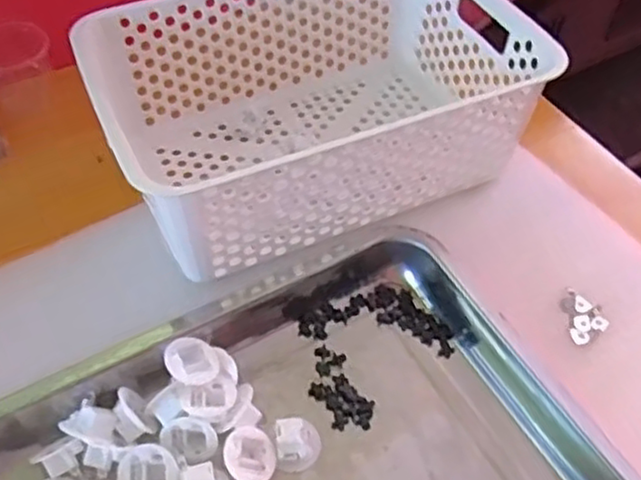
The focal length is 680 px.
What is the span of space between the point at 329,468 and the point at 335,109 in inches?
13.56

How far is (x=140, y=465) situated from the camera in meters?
0.42

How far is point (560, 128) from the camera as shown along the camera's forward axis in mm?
653

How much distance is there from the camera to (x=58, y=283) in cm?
54.9

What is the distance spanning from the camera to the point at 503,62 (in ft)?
1.83

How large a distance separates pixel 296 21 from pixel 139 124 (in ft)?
0.57

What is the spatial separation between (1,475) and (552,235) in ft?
1.43

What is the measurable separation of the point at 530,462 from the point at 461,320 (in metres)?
0.10

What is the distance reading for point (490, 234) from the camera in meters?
0.55

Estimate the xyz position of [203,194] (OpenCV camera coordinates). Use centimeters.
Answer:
(-7.3, -2.9, 42.7)

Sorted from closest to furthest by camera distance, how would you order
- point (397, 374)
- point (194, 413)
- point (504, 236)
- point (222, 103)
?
point (194, 413), point (397, 374), point (504, 236), point (222, 103)

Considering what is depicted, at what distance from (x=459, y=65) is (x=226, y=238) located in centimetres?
29.1

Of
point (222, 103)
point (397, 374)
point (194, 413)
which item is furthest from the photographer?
point (222, 103)

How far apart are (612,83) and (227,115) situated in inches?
45.82

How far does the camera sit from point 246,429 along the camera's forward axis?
0.43 meters

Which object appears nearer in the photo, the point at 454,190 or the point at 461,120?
the point at 461,120

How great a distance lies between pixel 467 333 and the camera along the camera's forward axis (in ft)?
1.59

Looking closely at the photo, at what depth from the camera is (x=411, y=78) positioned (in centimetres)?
67.0

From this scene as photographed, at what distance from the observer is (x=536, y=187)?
0.58 m

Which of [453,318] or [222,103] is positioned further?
[222,103]

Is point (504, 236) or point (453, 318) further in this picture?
point (504, 236)

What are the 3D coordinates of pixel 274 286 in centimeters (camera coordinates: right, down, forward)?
(-3.6, 3.7, 53.8)

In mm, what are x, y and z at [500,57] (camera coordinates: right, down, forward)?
(150, -153, 565)
